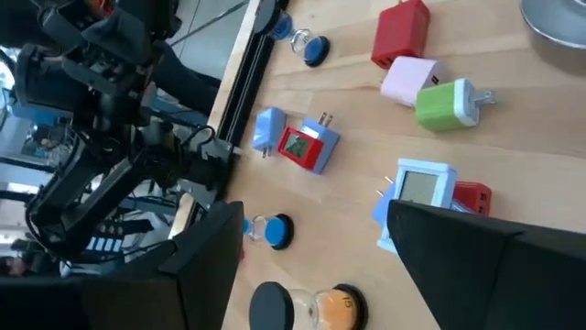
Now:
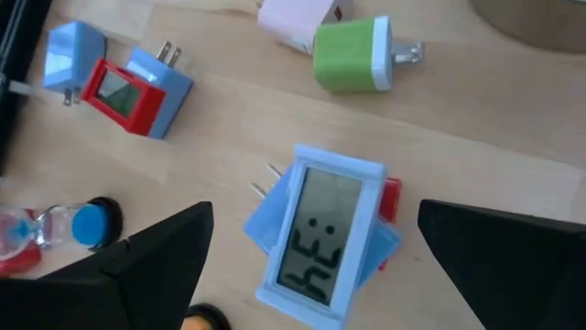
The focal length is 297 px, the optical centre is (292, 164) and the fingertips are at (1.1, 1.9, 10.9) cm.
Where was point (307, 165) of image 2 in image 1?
[405, 169]
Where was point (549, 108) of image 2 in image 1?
out of view
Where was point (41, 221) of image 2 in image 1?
[252, 223]
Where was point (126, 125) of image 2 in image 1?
[301, 163]
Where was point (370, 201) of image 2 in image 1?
[442, 186]
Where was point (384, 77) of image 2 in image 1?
[466, 117]
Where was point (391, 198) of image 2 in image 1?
[473, 195]
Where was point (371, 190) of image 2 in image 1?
[442, 179]
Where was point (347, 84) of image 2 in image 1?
[442, 125]
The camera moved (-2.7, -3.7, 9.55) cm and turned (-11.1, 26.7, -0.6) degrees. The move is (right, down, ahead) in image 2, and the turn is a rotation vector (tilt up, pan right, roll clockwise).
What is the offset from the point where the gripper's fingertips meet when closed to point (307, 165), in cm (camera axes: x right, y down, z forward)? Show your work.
In image 1: (405, 169)
Lens distortion: small
Without the rotation = (405, 169) rotated by (11.1, -26.7, 0.6) degrees = (262, 112)
Parallax in y = 112 - 165 = -53 px
Pixels from centre = 112 - 164 = -52 px
Depth = (focal length * move down - pixels from centre * move ahead) / parallax = (297 * (-3.7) - (-52) * 9.55) / (-53) = (-1098.9 - (-496.6)) / (-53) = -602.3 / (-53) = 11.4 cm
Right of the camera = (x - centre x) * depth / focal length = (307 - 292) * 11.4 / 297 = 0.6 cm
Down from the camera = (y - centre y) * depth / focal length = (165 - 164) * 11.4 / 297 = 0.0 cm
Offset = (right, down, depth) - fingertips = (0.6, 0.0, 11.4) - (1.1, 1.9, 10.9) = (-0.5, -1.9, 0.5) cm
Between the fingers? maybe
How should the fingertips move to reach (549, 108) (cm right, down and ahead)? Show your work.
In image 1: out of view, so can't triangulate
Depth by eye: about 14.1 cm
Right of the camera: about 12.4 cm
Down from the camera: about -2.7 cm
Offset = (right, down, depth) - fingertips = (12.4, -2.7, 14.1) - (1.1, 1.9, 10.9) = (11.3, -4.6, 3.2) cm
Between the fingers? no
